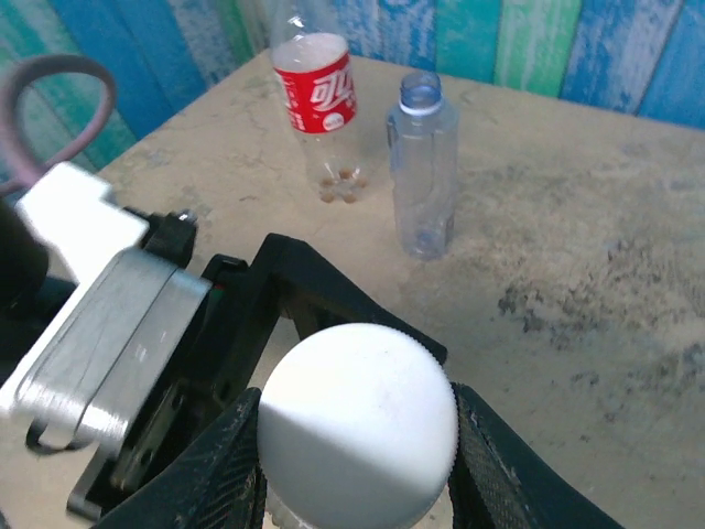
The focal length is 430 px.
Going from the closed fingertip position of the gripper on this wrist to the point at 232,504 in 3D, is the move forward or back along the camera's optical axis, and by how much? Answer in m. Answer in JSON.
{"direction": "back", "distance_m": 0.019}

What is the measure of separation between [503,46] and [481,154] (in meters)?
0.177

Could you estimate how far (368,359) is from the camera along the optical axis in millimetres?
85

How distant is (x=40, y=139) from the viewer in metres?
0.611

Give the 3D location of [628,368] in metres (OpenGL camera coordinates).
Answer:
(0.219, -0.085, -0.340)

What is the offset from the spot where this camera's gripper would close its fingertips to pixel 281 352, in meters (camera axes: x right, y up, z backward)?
(-0.067, -0.050, -0.303)

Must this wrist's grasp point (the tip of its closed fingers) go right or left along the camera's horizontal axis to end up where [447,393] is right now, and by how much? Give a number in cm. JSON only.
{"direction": "right", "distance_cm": 1.7}

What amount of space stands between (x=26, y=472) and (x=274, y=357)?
0.232 metres

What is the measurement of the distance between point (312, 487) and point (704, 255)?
0.456 metres

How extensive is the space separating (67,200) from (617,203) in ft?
1.581

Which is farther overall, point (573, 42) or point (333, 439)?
point (573, 42)

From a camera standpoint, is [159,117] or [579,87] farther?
[159,117]

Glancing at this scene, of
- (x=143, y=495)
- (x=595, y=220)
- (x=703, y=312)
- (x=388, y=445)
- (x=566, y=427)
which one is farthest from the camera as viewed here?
(x=595, y=220)

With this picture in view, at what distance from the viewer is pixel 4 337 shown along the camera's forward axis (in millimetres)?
144

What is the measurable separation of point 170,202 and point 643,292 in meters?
0.539

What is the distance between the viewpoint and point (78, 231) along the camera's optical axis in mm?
108

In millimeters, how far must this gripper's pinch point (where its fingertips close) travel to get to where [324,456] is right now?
19

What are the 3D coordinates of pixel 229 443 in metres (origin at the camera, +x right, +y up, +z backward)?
(-0.020, -0.030, -0.070)

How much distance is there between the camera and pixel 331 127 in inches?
16.36

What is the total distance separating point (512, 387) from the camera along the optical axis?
1.137ft

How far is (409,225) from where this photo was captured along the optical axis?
40.6cm

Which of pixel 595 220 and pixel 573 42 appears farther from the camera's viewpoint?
pixel 573 42

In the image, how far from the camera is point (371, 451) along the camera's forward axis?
0.255ft

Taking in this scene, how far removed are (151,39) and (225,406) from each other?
71.7 centimetres

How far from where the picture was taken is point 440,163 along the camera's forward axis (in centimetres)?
34.1

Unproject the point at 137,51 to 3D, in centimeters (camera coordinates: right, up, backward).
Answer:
(-33.7, 33.0, -66.9)

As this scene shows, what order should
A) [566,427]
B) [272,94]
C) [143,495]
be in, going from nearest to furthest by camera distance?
[143,495] < [566,427] < [272,94]
